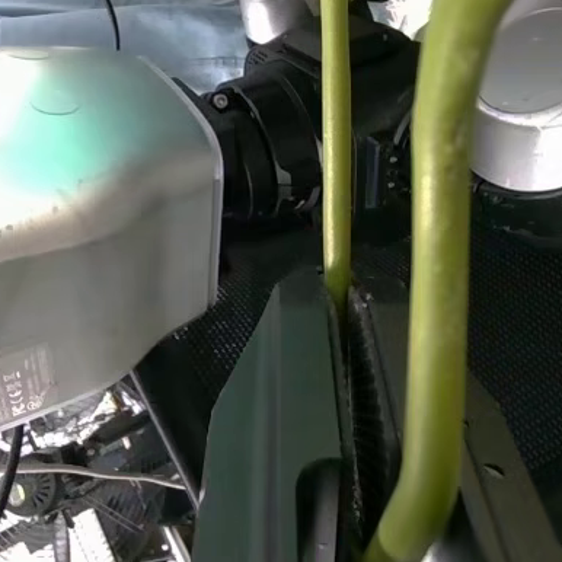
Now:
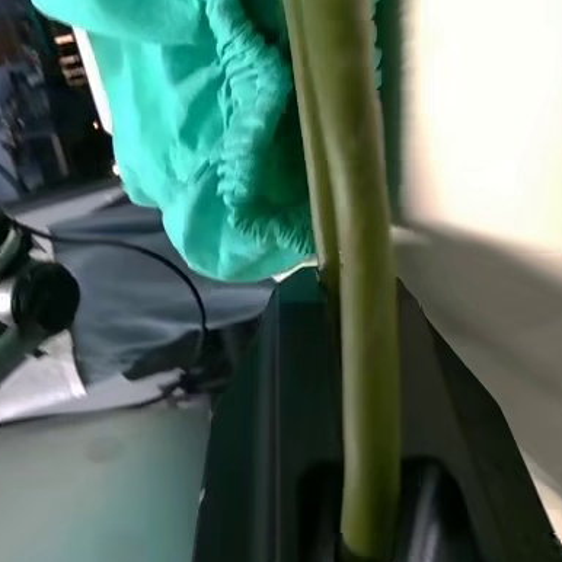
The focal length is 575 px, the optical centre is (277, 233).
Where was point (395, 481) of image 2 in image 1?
on the gripper
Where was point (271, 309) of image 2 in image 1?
on the gripper
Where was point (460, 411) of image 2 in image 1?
on the gripper
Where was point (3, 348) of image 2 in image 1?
out of view
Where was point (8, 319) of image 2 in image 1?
out of view
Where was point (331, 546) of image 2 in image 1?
on the gripper
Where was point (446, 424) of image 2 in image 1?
on the gripper
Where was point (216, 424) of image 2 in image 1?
on the gripper
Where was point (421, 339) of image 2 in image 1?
on the gripper
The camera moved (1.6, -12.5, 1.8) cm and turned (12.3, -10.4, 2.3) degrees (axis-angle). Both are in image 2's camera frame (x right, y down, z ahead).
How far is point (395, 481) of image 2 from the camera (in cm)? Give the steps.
Match in image 1: it moves with the camera, so can't triangulate
Depth ≈ 5.9 cm
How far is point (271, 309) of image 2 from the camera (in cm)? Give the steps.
Match in image 1: it moves with the camera, so can't triangulate
Depth ≈ 7.5 cm
